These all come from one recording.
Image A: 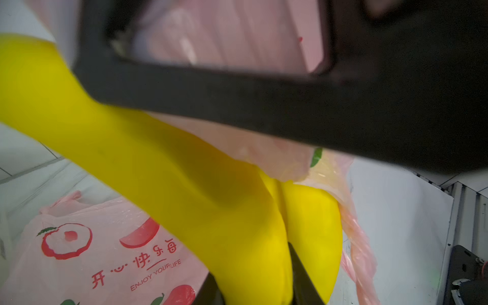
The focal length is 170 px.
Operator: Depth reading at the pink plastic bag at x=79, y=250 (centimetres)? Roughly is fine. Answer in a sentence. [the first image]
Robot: Its depth is about 23 cm.
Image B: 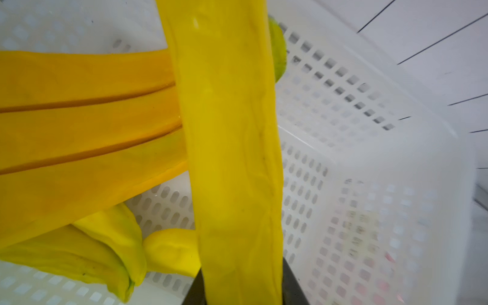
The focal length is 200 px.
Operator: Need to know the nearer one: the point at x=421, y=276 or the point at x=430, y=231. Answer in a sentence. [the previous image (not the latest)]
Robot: The point at x=421, y=276 is closer.
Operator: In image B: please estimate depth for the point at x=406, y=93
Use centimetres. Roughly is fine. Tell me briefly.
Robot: Close to 16 cm.
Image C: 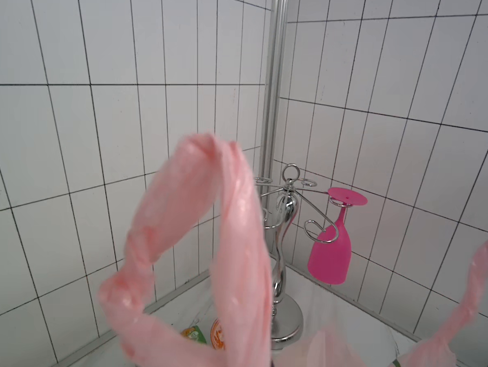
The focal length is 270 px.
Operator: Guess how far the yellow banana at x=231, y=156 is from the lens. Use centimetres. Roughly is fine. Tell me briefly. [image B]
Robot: Somewhere near 6 cm.
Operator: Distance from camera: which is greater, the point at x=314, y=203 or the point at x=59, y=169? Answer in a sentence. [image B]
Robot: The point at x=314, y=203 lies farther out.
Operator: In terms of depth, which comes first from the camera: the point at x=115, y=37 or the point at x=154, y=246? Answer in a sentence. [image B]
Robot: That's the point at x=154, y=246.
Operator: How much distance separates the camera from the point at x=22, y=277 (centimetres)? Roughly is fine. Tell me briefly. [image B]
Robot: 16 cm from the camera.
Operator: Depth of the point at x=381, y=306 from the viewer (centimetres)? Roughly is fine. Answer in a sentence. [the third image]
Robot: It's about 69 cm away.
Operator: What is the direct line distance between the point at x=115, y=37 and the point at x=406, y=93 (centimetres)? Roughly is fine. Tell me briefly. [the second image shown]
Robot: About 26 cm.
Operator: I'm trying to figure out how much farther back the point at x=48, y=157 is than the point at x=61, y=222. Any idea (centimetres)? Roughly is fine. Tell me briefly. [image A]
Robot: 13 cm.
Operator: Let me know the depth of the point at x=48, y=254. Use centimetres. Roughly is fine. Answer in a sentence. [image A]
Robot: The point at x=48, y=254 sits about 22 cm away.
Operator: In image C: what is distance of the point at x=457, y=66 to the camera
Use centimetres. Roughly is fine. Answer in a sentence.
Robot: The point at x=457, y=66 sits about 50 cm away.
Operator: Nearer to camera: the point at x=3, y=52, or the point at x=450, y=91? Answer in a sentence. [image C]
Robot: The point at x=3, y=52 is closer.
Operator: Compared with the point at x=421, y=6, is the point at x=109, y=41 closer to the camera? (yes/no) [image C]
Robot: Yes.
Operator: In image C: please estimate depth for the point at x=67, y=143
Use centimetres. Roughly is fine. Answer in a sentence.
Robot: It's roughly 44 cm from the lens.
